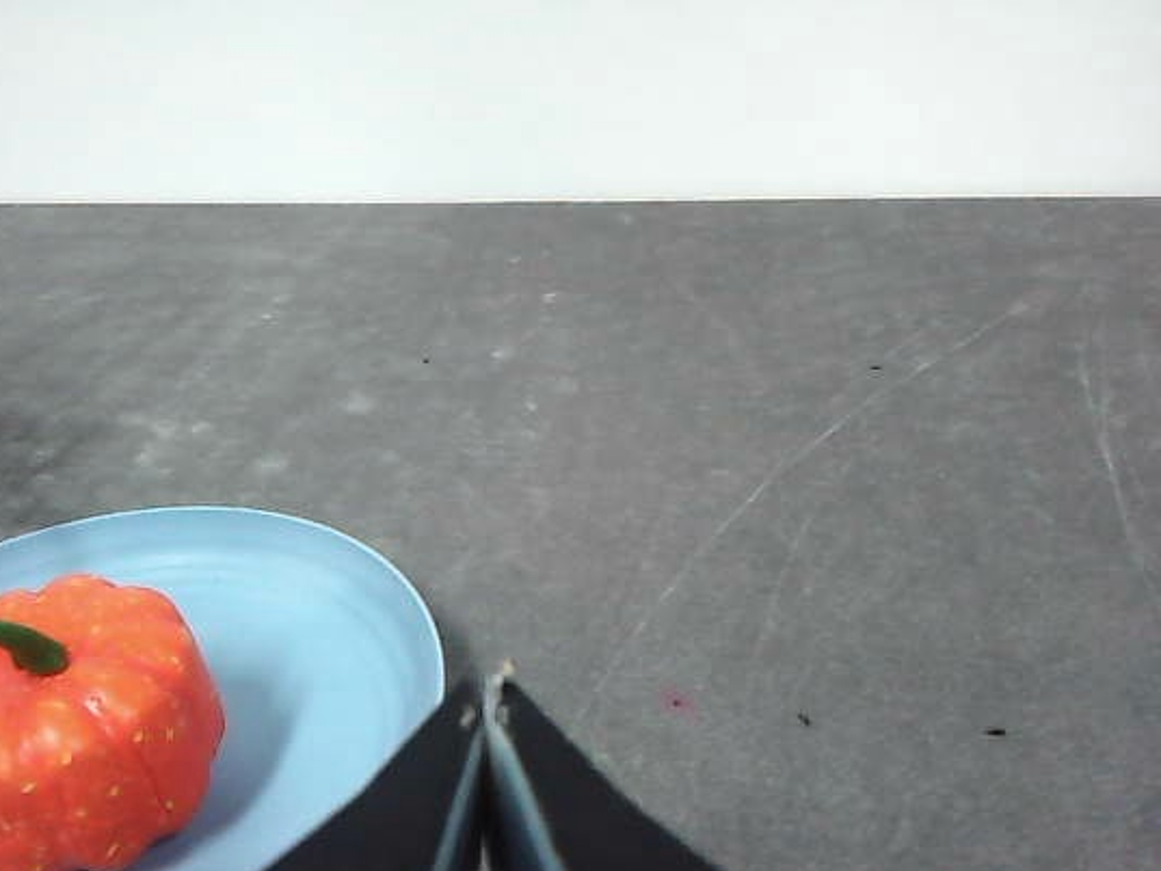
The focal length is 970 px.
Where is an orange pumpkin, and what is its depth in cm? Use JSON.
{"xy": [52, 722], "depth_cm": 22.3}
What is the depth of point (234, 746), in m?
0.284
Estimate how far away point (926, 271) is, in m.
0.562
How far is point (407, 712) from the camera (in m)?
0.287
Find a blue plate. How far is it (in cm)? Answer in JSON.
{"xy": [318, 638], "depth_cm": 31.9}
